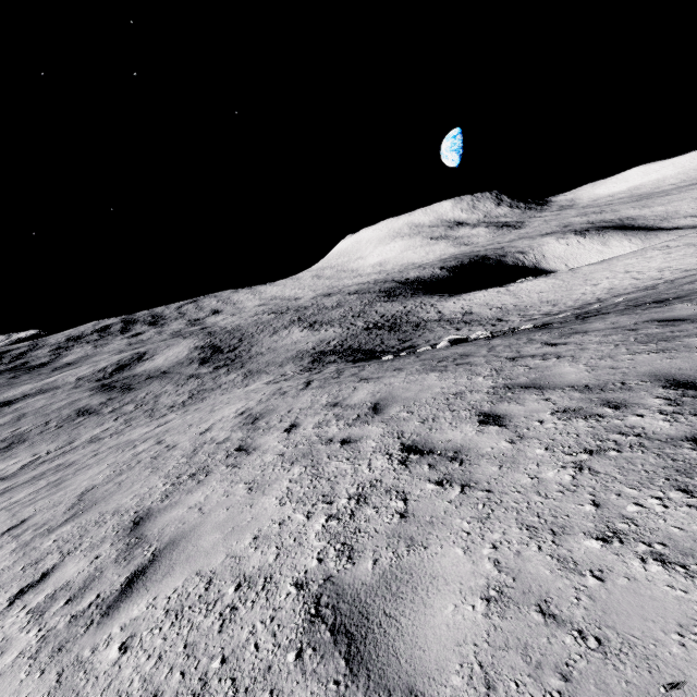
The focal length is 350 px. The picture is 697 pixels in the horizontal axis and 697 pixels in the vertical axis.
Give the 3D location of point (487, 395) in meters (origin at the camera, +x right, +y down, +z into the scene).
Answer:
(2.06, 0.70, 5.18)

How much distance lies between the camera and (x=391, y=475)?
143 inches

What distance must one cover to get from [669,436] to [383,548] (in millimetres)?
2461

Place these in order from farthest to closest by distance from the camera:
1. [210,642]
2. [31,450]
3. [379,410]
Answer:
[31,450] > [379,410] > [210,642]

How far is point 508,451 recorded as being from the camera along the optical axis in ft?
11.1

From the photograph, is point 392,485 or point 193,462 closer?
point 392,485

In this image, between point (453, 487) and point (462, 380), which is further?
point (462, 380)

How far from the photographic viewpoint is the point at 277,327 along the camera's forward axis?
241 ft

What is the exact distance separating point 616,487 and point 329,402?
20.7ft

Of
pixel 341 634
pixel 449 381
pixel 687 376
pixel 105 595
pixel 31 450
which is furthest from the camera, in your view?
pixel 31 450

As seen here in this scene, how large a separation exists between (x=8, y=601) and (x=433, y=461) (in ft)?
16.6

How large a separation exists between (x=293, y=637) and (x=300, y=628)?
59mm

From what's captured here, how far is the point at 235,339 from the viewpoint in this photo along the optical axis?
69562 millimetres

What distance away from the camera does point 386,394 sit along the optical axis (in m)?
7.16

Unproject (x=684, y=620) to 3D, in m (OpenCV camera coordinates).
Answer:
(1.43, 1.16, 1.49)

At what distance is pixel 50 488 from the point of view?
400 inches

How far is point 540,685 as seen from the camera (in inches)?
56.1

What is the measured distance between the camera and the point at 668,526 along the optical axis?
6.48 ft

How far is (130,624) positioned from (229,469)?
308 cm

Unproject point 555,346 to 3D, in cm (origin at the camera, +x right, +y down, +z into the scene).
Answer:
(424, -3, 712)

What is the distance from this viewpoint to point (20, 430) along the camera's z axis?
36156 mm

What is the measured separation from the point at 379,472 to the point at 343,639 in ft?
6.26

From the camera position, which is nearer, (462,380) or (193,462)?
(462,380)
